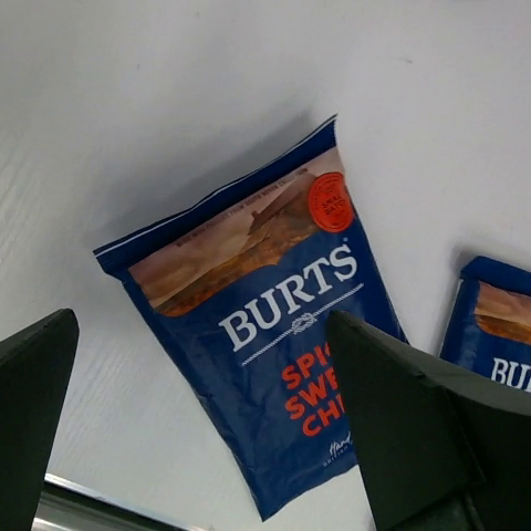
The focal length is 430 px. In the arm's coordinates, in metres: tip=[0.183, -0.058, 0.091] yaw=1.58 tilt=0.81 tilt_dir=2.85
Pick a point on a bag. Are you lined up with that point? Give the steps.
Bag: at (236, 279)
Going straight down, the gripper lands at: (171, 299)
Offset right in the picture ≈ 0.031 m
Offset up in the picture ≈ 0.010 m
Picture right, in the arm's axes = (cos(yaw), sin(yaw)) = (cos(1.58), sin(1.58)) = (-0.009, 1.000)
Picture up, in the arm's axes = (-sin(yaw), cos(yaw)) = (-1.000, -0.009)
Move = offset right * picture right + offset up * picture up = 0.031 * (-0.009, 1.000) + 0.010 * (-1.000, -0.009) = (-0.010, 0.031) m
Target = tip + move = (0.183, -0.058) + (-0.010, 0.031) = (0.173, -0.027) m
Length of the move = sqrt((-0.010)^2 + 0.031^2) = 0.033 m
Lined up (within 0.02 m)? 0.033 >= 0.02, so no
